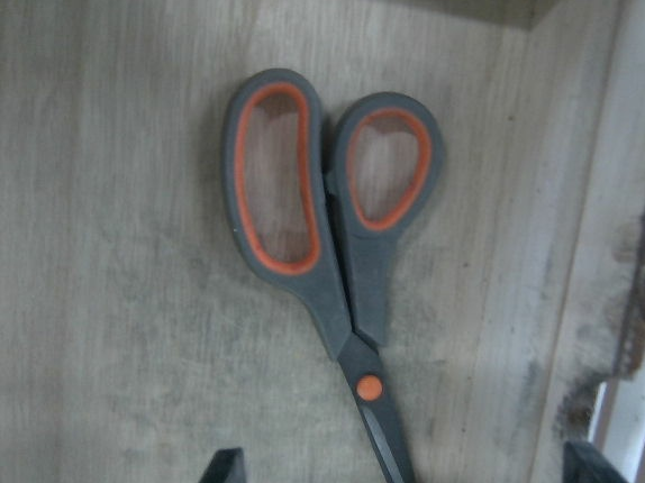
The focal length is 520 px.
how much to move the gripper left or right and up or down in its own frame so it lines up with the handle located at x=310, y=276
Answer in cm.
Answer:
3.0 to the left; 5.3 up
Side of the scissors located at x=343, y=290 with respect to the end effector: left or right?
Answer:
left
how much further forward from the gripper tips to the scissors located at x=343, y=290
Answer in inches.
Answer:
1.4
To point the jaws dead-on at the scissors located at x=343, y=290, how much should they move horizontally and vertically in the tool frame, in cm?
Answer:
1.9 to the left; 4.7 up
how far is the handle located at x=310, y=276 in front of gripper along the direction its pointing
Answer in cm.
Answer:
3.0
